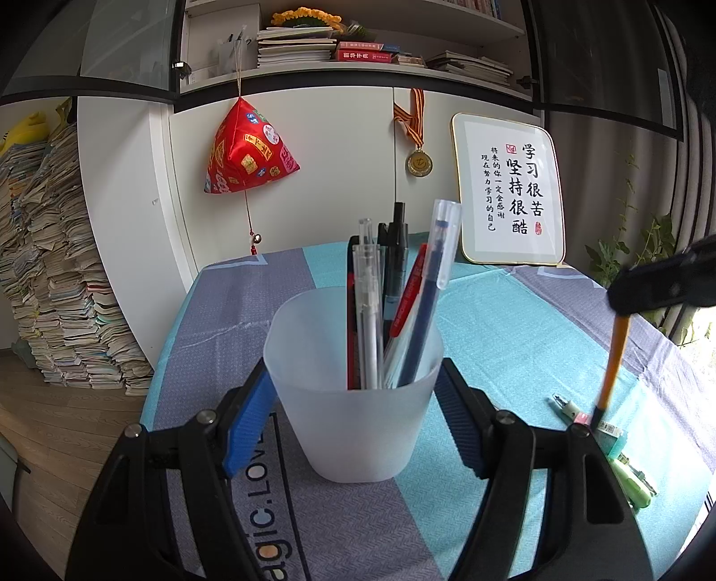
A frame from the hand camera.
How far away from the viewer does the spot at pixel [557, 376] sit?
Answer: 18.6cm.
Length of the straight line joining the spot at pixel [557, 376] and the spot at pixel [314, 429]?
Answer: 21.1cm.
From the camera's point of view, is the spot at pixel [200, 387] more than 10cm away? Reply YES or NO.
Answer: YES.
How far from the spot at pixel [384, 363] is the spot at pixel [311, 74]?
Answer: 64.6cm.
What is the depth value of the spot at pixel [468, 333]?
Answer: 24.7cm.
